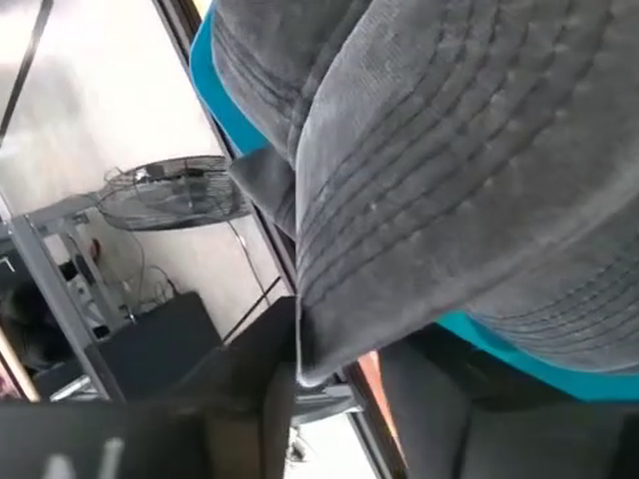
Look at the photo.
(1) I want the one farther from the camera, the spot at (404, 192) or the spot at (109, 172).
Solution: The spot at (109, 172).
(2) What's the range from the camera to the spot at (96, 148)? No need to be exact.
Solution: 244 cm.
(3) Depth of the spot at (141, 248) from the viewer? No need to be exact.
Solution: 249 cm.
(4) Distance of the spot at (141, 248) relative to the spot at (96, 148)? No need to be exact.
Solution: 63 cm.
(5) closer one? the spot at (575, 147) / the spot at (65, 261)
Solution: The spot at (575, 147).
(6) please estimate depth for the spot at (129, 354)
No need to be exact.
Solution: 201 cm.
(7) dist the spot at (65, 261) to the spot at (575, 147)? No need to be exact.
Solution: 288 cm.
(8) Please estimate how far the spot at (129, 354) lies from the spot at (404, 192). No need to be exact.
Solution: 221 cm.
